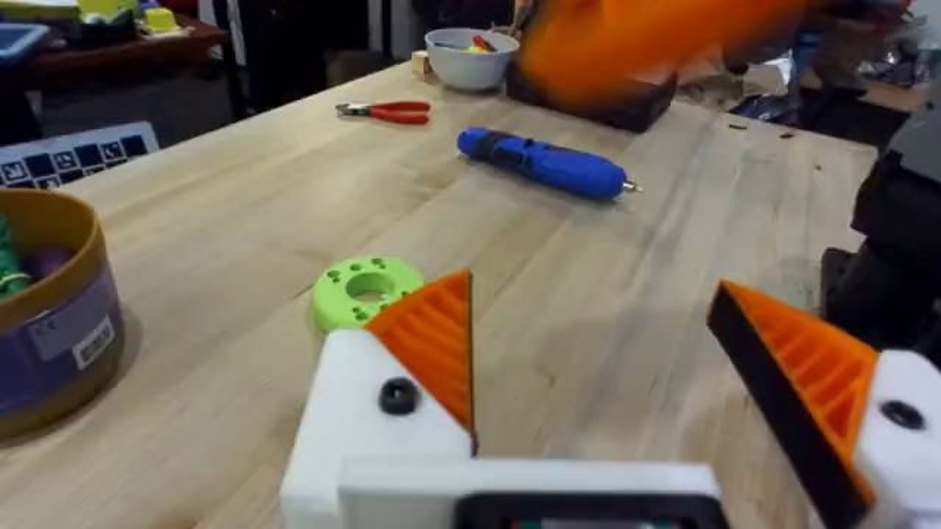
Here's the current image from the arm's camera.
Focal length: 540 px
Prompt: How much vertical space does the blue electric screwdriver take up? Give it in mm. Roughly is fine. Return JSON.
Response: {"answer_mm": 42}

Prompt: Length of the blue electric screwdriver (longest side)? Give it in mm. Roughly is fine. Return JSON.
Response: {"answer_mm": 215}

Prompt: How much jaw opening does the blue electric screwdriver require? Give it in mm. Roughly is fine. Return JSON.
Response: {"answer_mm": 46}

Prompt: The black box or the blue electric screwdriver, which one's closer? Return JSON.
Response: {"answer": "blue electric screwdriver"}

